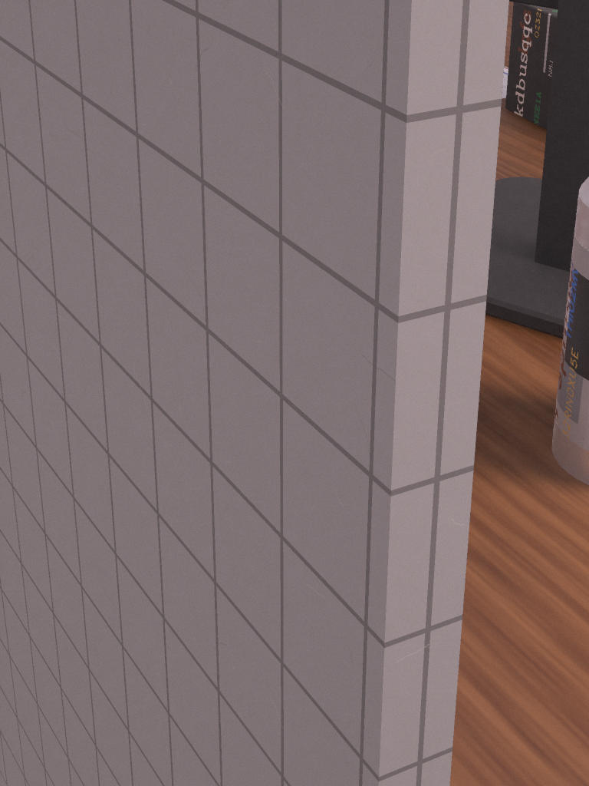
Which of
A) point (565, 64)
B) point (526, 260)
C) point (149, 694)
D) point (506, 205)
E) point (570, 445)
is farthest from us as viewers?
point (506, 205)

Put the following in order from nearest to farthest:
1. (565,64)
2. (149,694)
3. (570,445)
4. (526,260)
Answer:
(149,694)
(570,445)
(565,64)
(526,260)

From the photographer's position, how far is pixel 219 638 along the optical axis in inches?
15.06

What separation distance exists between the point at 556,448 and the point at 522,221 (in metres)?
0.239

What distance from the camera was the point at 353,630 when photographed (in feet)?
0.999

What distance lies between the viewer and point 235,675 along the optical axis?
37.9 centimetres

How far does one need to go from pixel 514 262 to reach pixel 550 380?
112mm

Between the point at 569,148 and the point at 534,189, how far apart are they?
0.132 meters

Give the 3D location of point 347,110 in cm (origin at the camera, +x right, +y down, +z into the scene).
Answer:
(1.0, -5.2, 25.4)

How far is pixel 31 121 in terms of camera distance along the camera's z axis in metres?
0.424

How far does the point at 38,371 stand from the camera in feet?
1.586

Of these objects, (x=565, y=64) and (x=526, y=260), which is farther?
(x=526, y=260)

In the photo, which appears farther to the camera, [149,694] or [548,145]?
[548,145]

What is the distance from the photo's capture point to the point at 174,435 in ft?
1.236

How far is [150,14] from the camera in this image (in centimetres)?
32.4

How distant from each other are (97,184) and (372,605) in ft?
0.507

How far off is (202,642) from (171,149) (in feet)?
0.476

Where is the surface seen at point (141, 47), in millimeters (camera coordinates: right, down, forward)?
(-37, -83, 334)

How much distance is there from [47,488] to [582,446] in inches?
8.26

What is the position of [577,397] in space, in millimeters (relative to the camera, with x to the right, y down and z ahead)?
(112, 2, 545)

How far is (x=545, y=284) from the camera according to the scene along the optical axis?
0.700 metres

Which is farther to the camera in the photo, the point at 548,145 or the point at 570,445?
the point at 548,145

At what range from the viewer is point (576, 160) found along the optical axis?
0.687 metres
